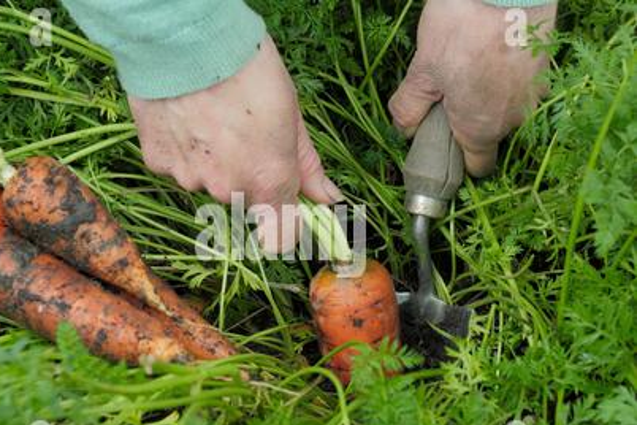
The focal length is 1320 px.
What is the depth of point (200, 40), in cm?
72.1
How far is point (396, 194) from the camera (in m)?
0.91
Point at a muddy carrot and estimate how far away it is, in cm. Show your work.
Position in the image: (95, 245)
Edges: (11, 172), (227, 356)
Size in pixels = √((227 - 11)² + (356 - 172)²) = 284 px
Actual size ≈ 18.0 cm
Depth = focal length × actual size / size in pixels = 1320 × 18.0 / 284 = 83.7 cm
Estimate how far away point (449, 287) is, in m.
0.88
